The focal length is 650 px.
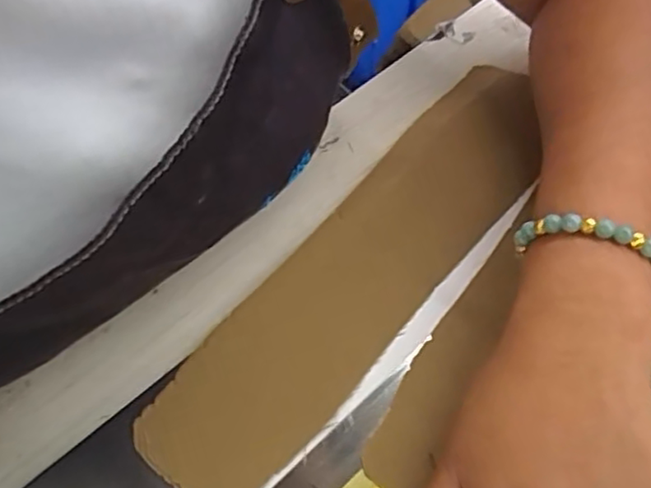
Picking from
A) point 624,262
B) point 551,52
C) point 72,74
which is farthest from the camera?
point 551,52

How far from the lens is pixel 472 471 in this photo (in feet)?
0.772

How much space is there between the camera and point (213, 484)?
272 millimetres

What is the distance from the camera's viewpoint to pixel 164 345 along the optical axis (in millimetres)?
318

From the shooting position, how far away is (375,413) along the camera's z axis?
0.943 ft

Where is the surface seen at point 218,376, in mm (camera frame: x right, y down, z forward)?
(-49, 61, 297)

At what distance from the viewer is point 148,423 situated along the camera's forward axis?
28.4 cm

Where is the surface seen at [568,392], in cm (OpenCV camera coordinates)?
(8.9, 5.4, 23.1)

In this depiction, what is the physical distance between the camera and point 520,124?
0.363m

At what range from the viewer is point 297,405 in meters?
0.290

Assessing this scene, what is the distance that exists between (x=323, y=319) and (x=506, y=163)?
13.5 cm

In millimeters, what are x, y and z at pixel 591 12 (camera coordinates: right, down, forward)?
(122, -105, 300)

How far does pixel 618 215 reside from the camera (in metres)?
0.255

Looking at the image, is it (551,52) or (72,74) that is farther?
(551,52)

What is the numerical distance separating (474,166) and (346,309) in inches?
4.40

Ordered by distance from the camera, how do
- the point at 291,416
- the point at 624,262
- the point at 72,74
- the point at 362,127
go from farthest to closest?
the point at 362,127
the point at 291,416
the point at 624,262
the point at 72,74

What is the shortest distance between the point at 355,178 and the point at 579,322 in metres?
0.159

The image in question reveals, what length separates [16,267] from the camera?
22.6 centimetres

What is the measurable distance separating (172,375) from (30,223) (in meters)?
0.103

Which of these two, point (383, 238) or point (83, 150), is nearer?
point (83, 150)

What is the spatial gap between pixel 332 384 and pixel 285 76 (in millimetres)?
137

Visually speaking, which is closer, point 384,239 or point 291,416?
point 291,416

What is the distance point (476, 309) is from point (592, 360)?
82mm
